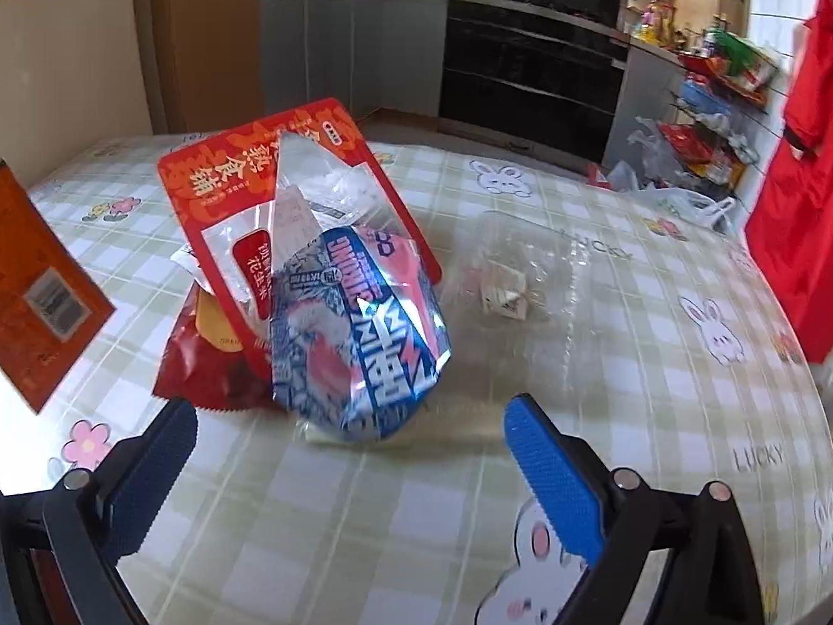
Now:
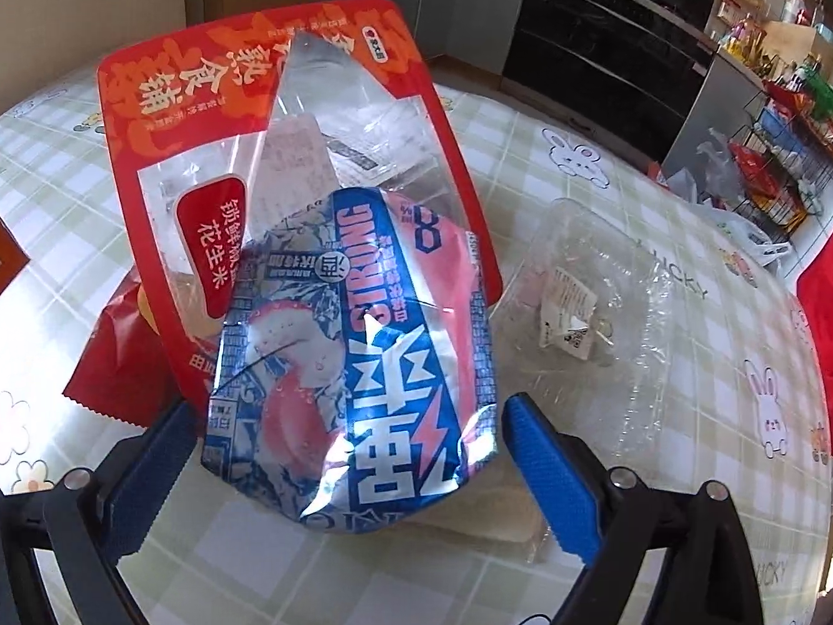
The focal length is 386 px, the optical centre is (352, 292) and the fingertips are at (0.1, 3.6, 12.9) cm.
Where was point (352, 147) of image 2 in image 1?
[325, 205]
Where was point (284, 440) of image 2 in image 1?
[323, 377]
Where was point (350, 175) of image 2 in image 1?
[327, 223]
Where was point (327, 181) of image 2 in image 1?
[314, 229]
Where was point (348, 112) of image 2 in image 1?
[319, 180]
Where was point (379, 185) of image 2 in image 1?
[350, 225]
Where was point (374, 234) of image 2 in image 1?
[353, 253]
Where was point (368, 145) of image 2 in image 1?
[336, 201]
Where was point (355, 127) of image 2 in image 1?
[326, 190]
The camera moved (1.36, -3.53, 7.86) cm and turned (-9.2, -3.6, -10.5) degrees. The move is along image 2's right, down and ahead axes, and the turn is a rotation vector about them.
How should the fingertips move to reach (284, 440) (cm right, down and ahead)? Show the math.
In image 1: (323, 377)
Lens distortion: small
Corrected for the turn = (323, 377) rotated by (9.2, 3.6, 10.5) degrees = (339, 310)
Shift in y = 310 − 440 = -130 px
Pixels from centre = 310 − 292 = 18 px
Depth = (focal length × move down − pixels from centre × move ahead) ÷ shift = (386 × (-3.53) − 18 × 7.86) ÷ (-130) = (-1362.58 − 141.48) ÷ (-130) = -1504.06 ÷ (-130) = 11.6 cm
Right of the camera ≈ -2.2 cm
Down from the camera ≈ 4.7 cm
From the fingertips = (right, down, depth) − fingertips = (-2.2, 4.7, 11.6) − (0.1, 3.6, 12.9) = (-2.3, 1.1, -1.3) cm
Between the fingers? maybe
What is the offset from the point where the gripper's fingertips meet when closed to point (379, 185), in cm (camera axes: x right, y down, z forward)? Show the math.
In image 1: (350, 225)
Lens distortion: too large to triangulate
Estimated depth ≈ 14.5 cm
Right of the camera = (x − centre x) × depth ÷ focal length = (379 − 352) × 14.5 ÷ 386 = 1.0 cm
Down from the camera = (y − centre y) × depth ÷ focal length = (185 − 292) × 14.5 ÷ 386 = -4.0 cm
From the fingertips = (right, down, depth) − fingertips = (1.0, -4.0, 14.5) − (0.1, 3.6, 12.9) = (0.9, -7.6, 1.6) cm
Between the fingers? no
